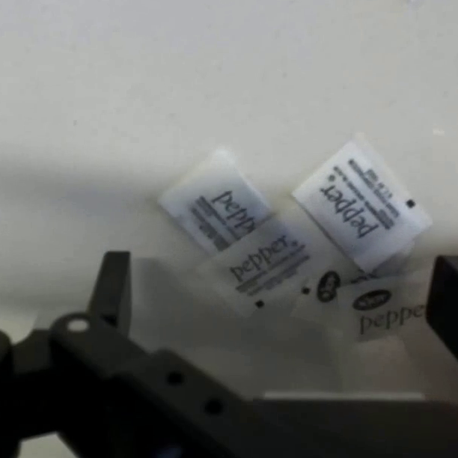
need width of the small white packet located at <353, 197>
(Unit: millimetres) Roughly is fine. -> 26
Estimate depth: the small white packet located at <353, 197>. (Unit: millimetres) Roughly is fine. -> 164
